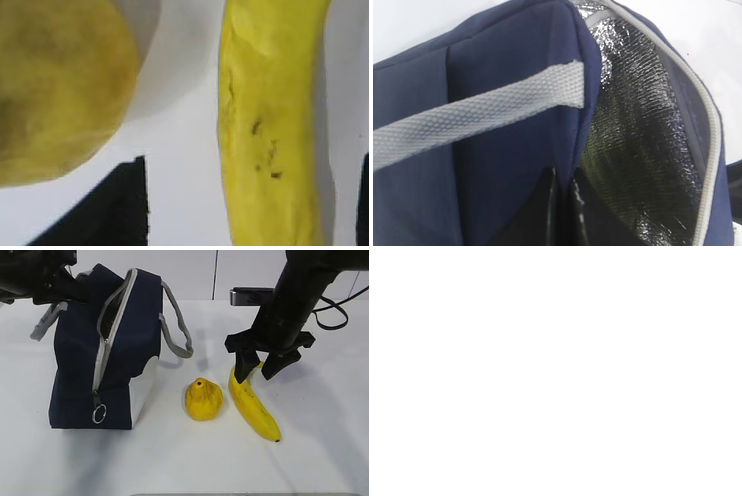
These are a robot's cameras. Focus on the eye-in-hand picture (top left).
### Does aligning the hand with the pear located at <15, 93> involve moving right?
no

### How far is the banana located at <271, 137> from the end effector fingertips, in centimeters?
That's about 4.0 cm.

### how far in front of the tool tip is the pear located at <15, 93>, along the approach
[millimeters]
About 30 mm along the axis.

